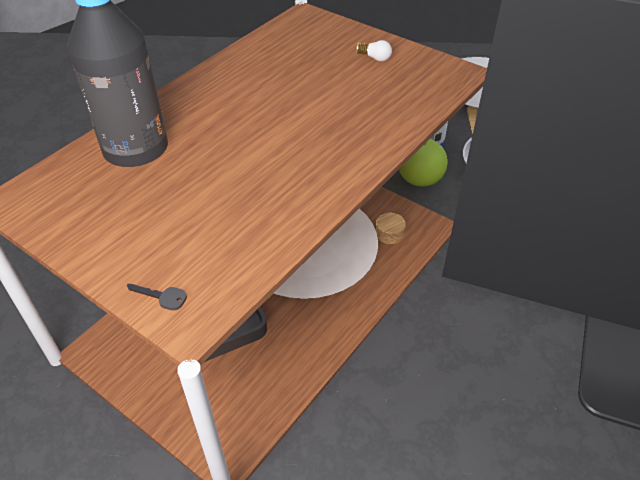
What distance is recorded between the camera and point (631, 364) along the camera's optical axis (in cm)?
76.1

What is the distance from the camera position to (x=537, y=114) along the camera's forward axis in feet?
1.873

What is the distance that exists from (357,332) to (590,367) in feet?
0.937

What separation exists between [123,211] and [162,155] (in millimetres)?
84

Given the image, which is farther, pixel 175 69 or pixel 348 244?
pixel 175 69

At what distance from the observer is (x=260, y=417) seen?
2.354 ft

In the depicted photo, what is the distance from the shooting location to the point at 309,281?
84.4cm

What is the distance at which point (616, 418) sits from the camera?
2.341 ft

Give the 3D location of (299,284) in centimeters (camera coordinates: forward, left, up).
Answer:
(83.7, 2.7, -6.0)

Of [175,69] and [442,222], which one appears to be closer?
[442,222]

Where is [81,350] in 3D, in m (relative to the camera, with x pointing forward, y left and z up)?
(0.780, 0.298, -0.138)

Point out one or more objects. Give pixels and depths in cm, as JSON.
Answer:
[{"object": "cylinder", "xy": [390, 228], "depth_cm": 88.9}, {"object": "key", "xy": [164, 297], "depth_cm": 50.6}]

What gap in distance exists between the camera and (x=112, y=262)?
536 mm

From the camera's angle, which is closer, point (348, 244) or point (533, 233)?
point (533, 233)

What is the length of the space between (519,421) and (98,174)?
53.6 cm

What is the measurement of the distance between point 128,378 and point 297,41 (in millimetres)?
464

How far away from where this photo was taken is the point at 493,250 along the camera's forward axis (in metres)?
0.709

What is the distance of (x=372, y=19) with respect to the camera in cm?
297.4
